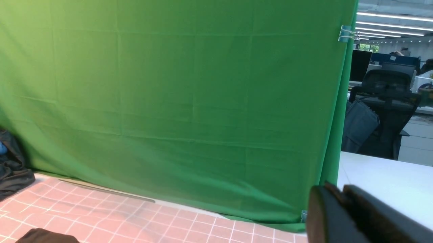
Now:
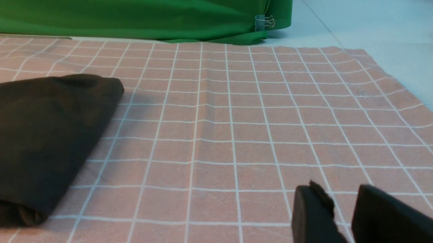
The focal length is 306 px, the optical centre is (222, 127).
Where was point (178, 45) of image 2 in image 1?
[234, 223]
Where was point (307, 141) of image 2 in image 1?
out of view
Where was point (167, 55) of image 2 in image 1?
[225, 234]
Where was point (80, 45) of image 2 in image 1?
[160, 210]
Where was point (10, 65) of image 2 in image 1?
[110, 227]
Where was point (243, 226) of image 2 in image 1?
out of view
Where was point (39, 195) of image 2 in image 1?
out of view
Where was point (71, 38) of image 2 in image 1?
[154, 201]
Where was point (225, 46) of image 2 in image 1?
[274, 231]
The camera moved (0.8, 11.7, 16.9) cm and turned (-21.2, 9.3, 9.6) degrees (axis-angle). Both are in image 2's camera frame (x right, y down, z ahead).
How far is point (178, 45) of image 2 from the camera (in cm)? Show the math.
Match in image 1: (234, 223)
Lens distortion: small
With the camera's turn undone = (234, 223) rotated by (21.2, -9.3, -9.6) degrees = (190, 108)
Shift in y = 108 - 45 = 63 px
Pixels from centre = 108 - 127 = -19 px
Depth = (focal length × move down - pixels from centre × move ahead) / shift = (306 × 11.7 - (-19) × 16.9) / 63 = (3580.2 - (-321.1)) / 63 = 3901.3 / 63 = 61.9 cm
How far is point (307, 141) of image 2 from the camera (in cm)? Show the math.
Match in image 1: out of view, so can't triangulate
Depth ≈ 38.1 cm
